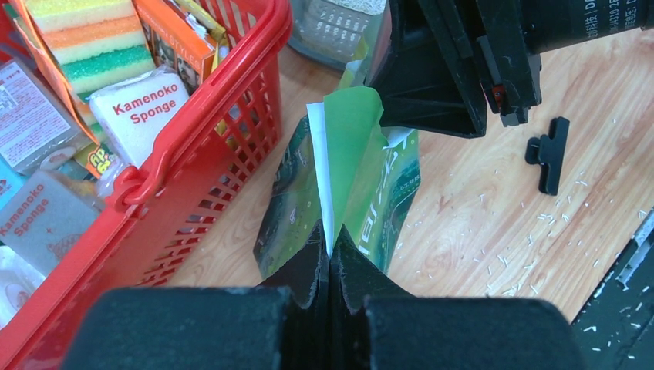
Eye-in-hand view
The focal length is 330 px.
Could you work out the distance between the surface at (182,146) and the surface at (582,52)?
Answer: approximately 51.5 cm
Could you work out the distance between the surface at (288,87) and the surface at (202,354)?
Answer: approximately 44.0 cm
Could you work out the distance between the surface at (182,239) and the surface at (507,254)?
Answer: approximately 37.3 cm
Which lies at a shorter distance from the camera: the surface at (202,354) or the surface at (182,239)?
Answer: the surface at (202,354)
